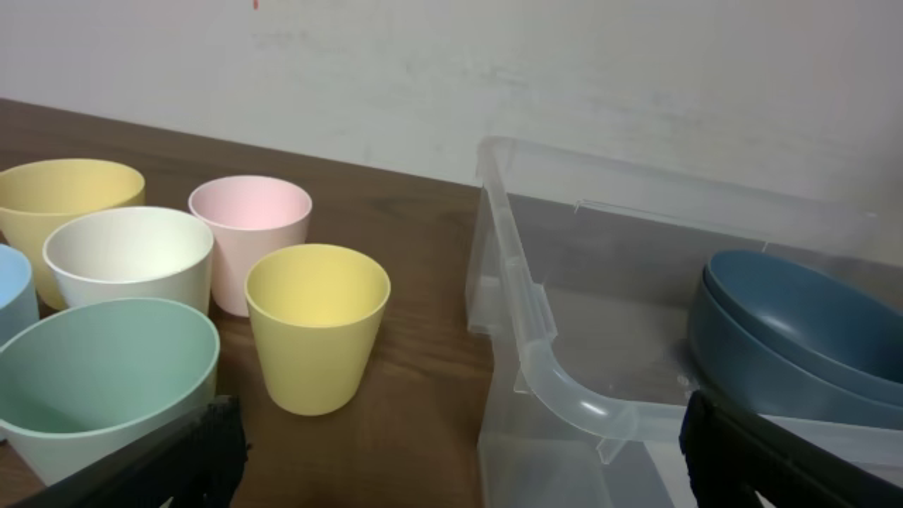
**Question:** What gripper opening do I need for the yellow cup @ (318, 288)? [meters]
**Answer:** 0.068 m.

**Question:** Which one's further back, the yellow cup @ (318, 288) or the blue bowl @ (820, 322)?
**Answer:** The blue bowl.

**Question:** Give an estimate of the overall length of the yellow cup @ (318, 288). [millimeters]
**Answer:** 99 mm.

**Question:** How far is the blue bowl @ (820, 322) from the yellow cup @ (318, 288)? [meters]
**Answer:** 0.419 m.

